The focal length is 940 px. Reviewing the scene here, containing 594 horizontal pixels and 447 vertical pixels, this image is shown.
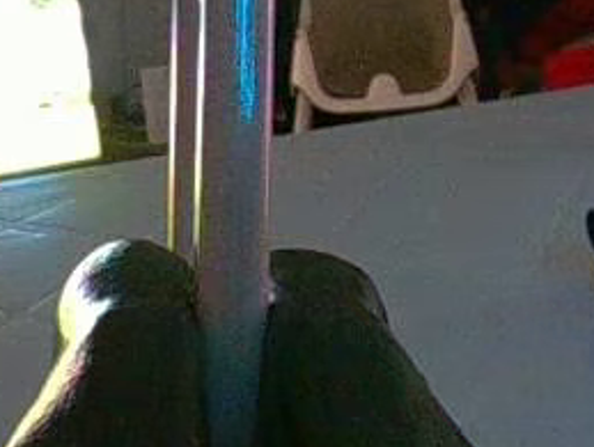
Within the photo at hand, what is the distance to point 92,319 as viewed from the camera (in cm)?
7.5

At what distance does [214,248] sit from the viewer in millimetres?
78

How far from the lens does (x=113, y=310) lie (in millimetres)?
75

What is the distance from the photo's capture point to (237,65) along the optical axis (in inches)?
3.11

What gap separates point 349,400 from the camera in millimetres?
69

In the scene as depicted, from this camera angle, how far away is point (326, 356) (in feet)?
0.239

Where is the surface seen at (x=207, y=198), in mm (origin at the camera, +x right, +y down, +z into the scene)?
(-8, -2, 78)

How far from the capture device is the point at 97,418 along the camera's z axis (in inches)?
2.54

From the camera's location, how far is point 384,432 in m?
0.066

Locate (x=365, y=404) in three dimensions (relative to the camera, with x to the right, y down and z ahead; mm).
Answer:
(5, 13, 69)

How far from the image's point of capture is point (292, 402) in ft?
0.231
